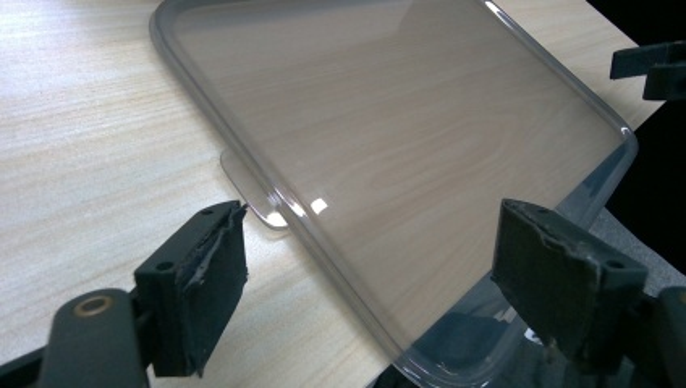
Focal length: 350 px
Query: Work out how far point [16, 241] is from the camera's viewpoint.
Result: 11.1 cm
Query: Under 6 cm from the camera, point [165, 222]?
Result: no
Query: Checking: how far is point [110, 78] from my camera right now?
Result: 15.4 cm
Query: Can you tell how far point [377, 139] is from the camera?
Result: 19.4 cm
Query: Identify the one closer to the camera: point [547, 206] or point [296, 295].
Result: point [296, 295]
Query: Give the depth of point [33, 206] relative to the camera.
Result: 11.8 cm
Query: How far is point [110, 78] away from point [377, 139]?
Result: 13.0 cm
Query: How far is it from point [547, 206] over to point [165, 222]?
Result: 21.3 cm
